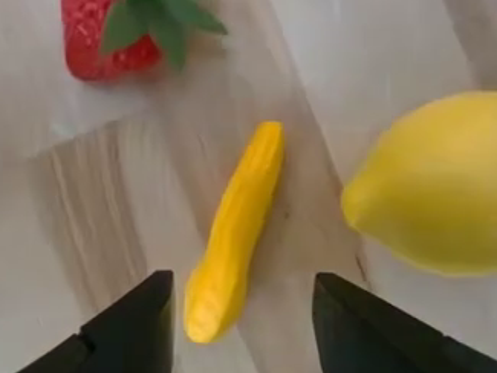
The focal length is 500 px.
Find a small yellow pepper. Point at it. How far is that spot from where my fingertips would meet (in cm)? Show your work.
Where the fingertips would meet: at (246, 292), depth: about 11.0 cm
Small yellow pepper: at (234, 246), depth: about 13.7 cm
Forward = object depth - fingertip depth = 13.7 - 11.0 = 2.7 cm
Right of the fingertips: about -0.1 cm
Down from the fingertips: about -0.8 cm
Total distance = sqrt(forward^2 + right^2 + down^2) = sqrt(2.7^2 + (-0.1)^2 + (-0.8)^2) = 2.8 cm
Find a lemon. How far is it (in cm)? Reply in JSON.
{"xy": [484, 181], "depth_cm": 10.5}
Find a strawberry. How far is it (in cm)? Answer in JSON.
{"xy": [116, 16], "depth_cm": 11.3}
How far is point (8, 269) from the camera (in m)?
0.154
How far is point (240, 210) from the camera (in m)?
0.136
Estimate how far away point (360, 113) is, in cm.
14.1
